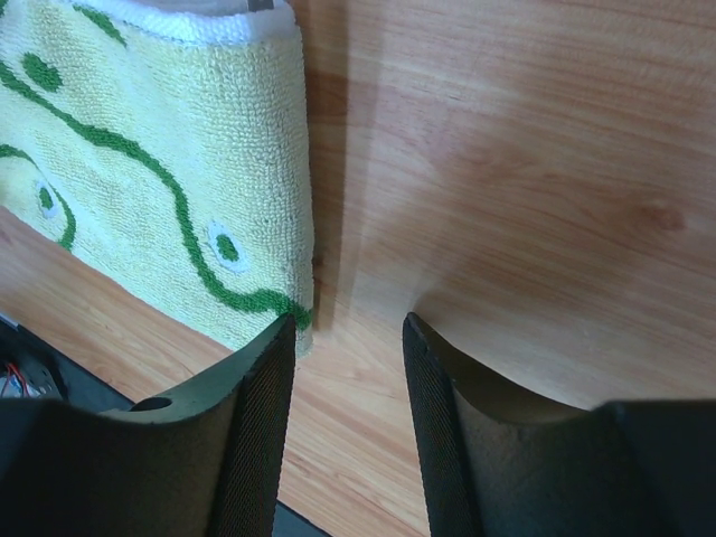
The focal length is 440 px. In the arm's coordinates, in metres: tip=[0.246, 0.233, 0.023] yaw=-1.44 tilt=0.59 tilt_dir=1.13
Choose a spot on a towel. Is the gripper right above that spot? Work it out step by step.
Towel: at (154, 131)
Spot straight below the gripper: (365, 309)
Gap right in the image ≈ -0.061 m
Gap up in the image ≈ 0.061 m
Image right, in the arm's axes = (cos(yaw), sin(yaw)) = (cos(-1.44), sin(-1.44)) = (0.130, -0.991)
Image up, in the arm's axes = (-sin(yaw), cos(yaw)) = (0.991, 0.130)
Move = gap right · image right + gap up · image up = -0.061 · (0.130, -0.991) + 0.061 · (0.991, 0.130) = (0.053, 0.068) m
New position = tip + move = (0.246, 0.233) + (0.053, 0.068) = (0.299, 0.301) m
Length of the move = √(0.053² + 0.068²) = 0.086 m
Lined up (within 0.02 m)? 0.086 ≥ 0.02, so no
